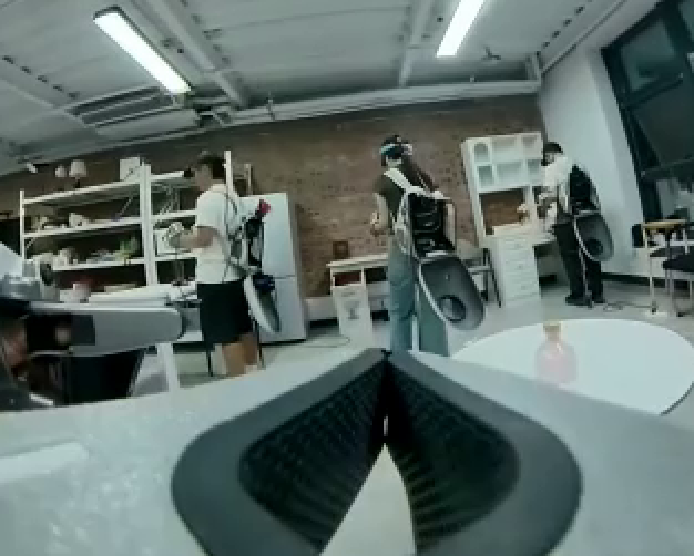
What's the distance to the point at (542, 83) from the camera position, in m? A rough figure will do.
3.32 meters.
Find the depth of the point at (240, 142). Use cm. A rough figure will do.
380 centimeters.
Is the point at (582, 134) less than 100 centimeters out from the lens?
Nope.
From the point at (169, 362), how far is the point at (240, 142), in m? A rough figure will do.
2.78 meters.
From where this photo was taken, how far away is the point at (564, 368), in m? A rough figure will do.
0.55 meters.
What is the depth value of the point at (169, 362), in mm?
2021 millimeters.
